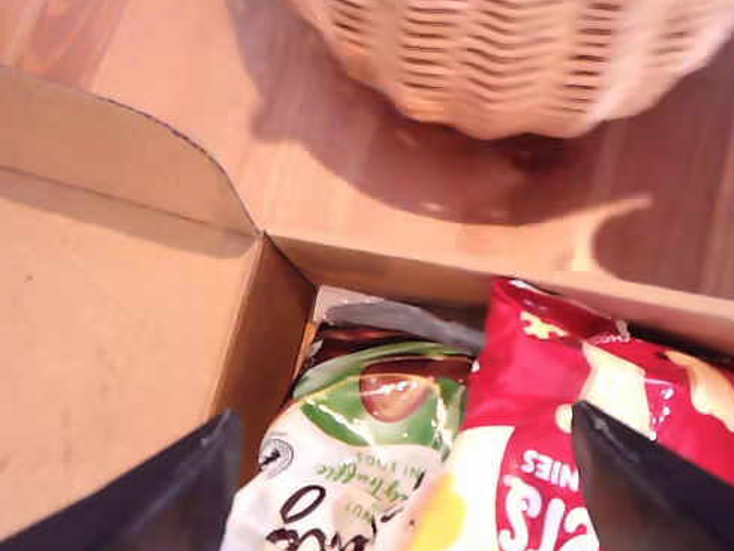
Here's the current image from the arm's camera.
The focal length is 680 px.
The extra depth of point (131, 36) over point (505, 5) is 15.0 cm.
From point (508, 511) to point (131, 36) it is 28.0 cm.
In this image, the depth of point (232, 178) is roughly 29.9 cm.
